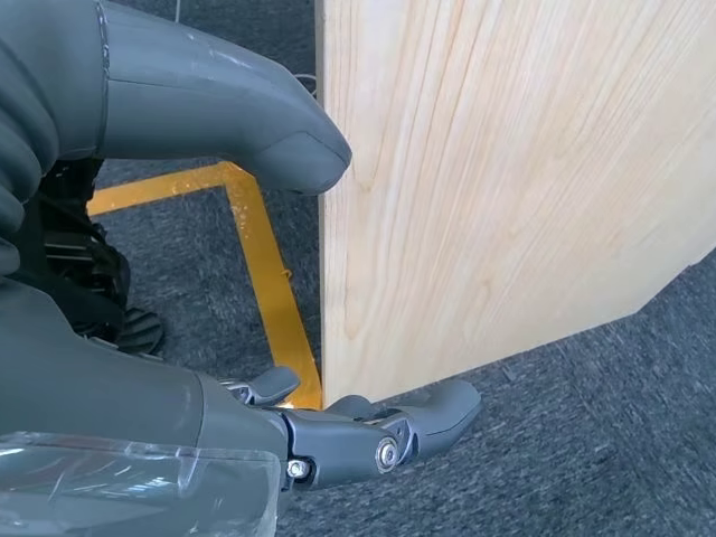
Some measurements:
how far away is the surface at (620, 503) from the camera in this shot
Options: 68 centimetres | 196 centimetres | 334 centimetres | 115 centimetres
68 centimetres
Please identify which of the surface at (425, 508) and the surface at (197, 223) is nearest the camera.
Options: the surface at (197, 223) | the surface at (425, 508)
the surface at (425, 508)
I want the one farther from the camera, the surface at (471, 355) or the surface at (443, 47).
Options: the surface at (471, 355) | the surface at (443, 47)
the surface at (471, 355)
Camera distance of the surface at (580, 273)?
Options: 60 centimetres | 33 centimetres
60 centimetres
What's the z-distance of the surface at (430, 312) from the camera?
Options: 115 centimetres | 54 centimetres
54 centimetres
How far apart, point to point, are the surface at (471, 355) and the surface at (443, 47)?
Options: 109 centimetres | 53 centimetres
53 centimetres
